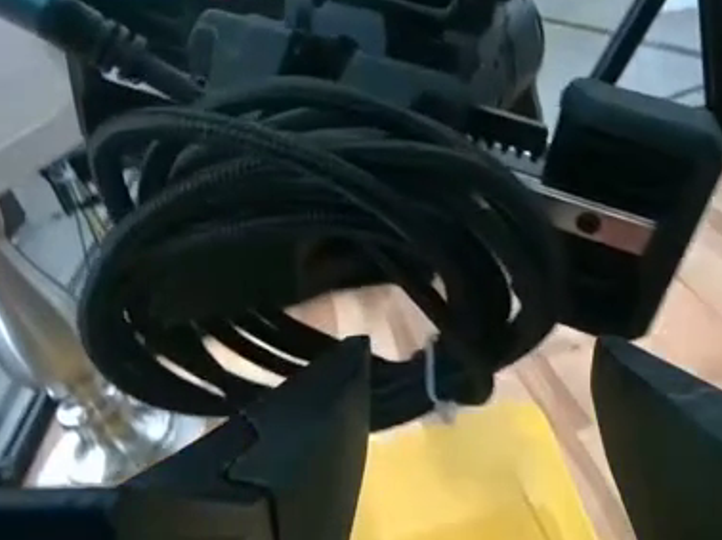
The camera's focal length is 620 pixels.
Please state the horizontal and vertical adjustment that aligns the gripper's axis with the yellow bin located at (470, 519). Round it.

In the tool frame, pointing the fingers straight at the yellow bin located at (470, 519) calls for a shift of 2 cm right and 22 cm down.

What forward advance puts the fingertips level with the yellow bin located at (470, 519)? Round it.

Along the tool axis, the yellow bin located at (470, 519) sits beyond the tool tip by 20 cm.

